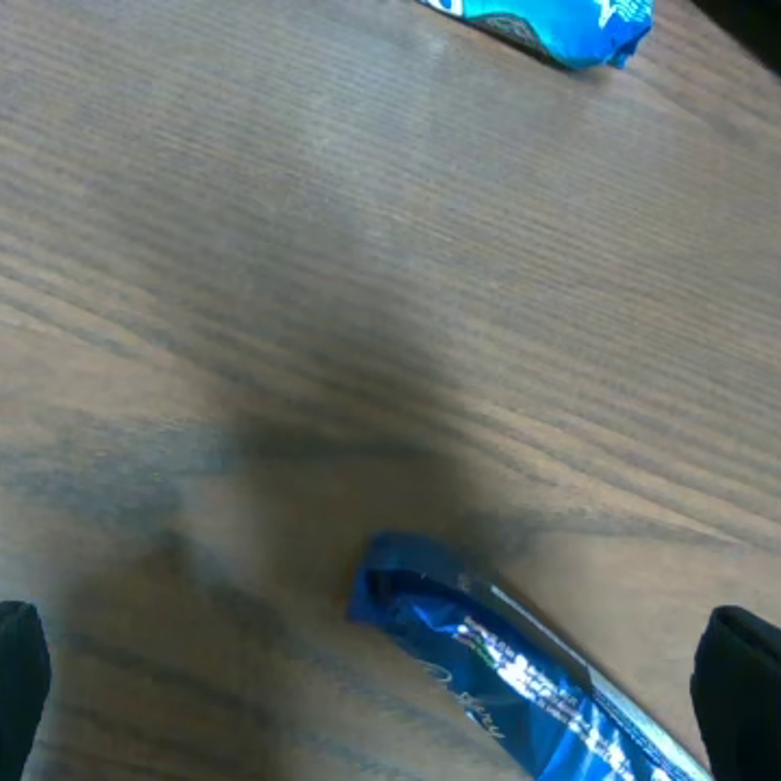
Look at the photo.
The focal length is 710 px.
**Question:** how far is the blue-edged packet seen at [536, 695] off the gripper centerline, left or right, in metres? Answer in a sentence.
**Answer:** The horizontal offset in the image from the tool tip to the blue-edged packet seen at [536, 695] is 0.045 metres to the right.

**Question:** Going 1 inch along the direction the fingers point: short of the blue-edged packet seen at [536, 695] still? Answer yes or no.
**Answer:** yes

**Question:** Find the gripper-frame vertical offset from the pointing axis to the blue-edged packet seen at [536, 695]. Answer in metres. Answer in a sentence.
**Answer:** The up/down offset of the blue-edged packet seen at [536, 695] from the tool axis, in the tool frame, is 0.078 metres down.

